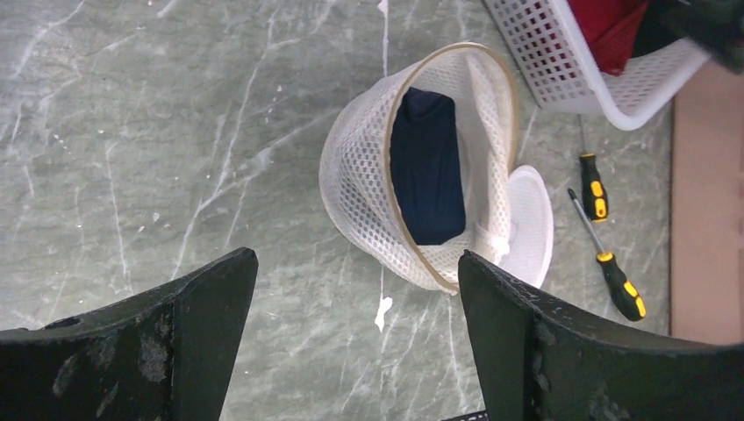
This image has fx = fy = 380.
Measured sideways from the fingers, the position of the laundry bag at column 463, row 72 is 7.1 cm to the right.
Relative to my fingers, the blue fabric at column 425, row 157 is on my right.
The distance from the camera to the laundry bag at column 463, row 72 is 27.0 cm.
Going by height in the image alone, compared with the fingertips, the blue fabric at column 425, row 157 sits higher.
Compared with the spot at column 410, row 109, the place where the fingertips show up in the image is lower.
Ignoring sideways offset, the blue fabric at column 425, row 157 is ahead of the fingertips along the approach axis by 16.8 cm.
